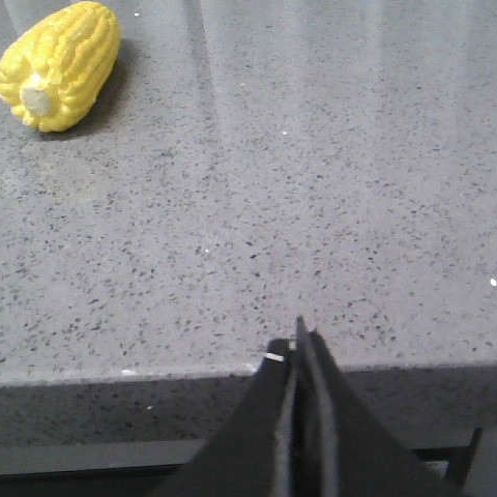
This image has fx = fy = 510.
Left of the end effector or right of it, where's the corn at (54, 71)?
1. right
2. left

2

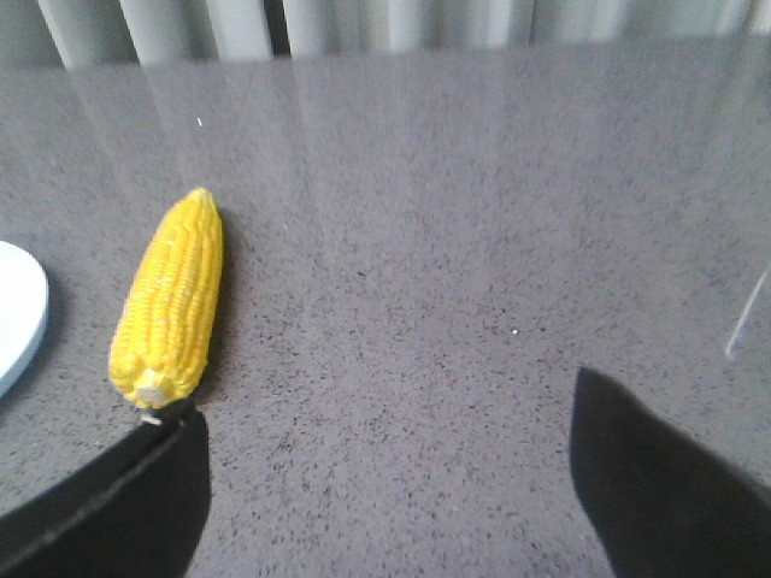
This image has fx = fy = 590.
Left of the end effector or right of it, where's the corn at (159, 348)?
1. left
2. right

1

